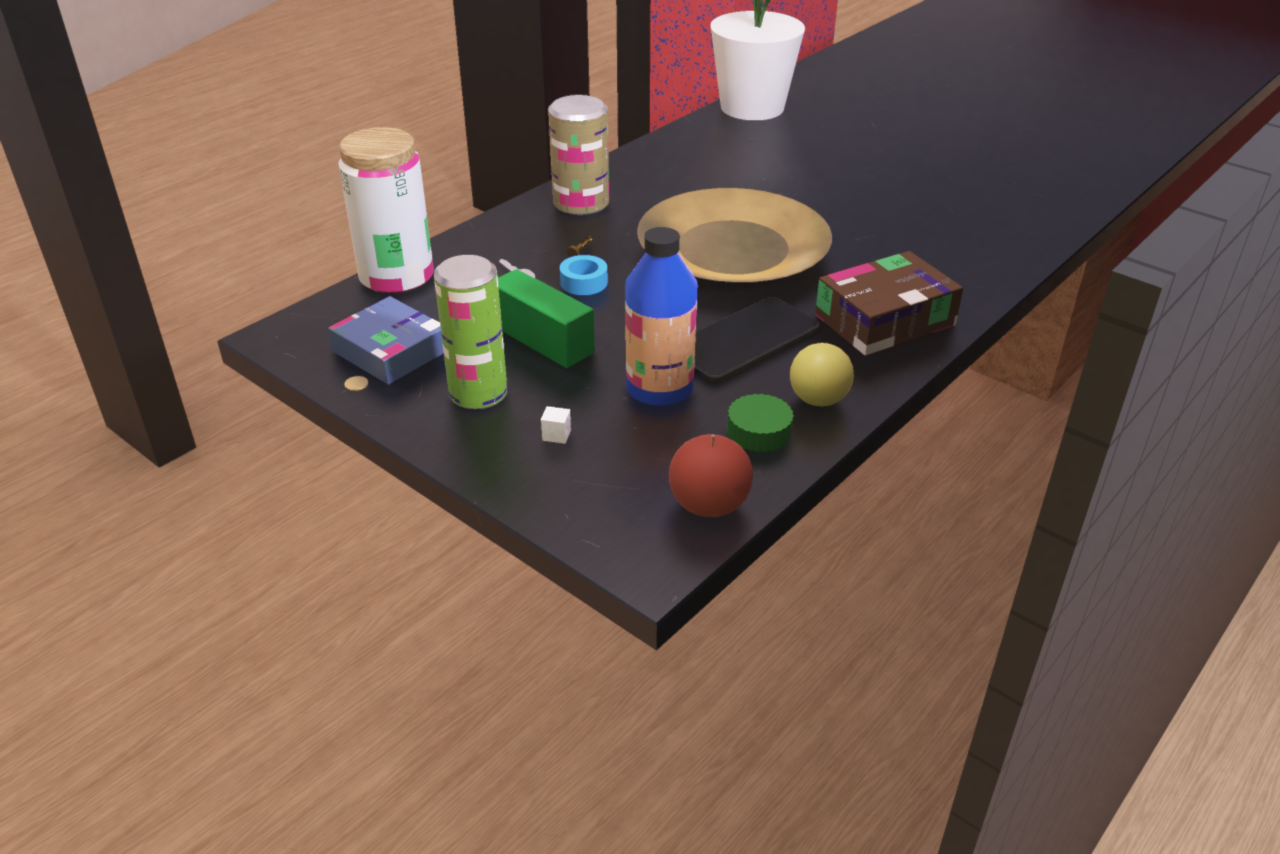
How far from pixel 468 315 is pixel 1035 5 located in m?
1.398

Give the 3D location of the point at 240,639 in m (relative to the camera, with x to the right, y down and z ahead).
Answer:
(-0.696, 0.370, 1.965)

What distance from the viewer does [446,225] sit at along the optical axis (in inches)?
123.98

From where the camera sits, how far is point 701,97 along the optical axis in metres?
2.541

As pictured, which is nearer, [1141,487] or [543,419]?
[1141,487]

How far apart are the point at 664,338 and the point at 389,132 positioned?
376 mm

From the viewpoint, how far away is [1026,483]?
2293mm

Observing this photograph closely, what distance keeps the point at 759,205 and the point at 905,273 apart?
243 millimetres

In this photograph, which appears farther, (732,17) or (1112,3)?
(1112,3)

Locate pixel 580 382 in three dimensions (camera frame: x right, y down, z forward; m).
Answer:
(-0.056, -0.042, 1.054)

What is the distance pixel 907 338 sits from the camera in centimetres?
110.5

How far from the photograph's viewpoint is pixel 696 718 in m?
1.835

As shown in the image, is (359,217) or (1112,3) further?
(1112,3)

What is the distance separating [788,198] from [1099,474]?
2.800 ft

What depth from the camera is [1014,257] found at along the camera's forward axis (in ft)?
4.062

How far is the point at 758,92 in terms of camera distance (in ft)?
4.916

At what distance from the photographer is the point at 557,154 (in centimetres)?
127.2

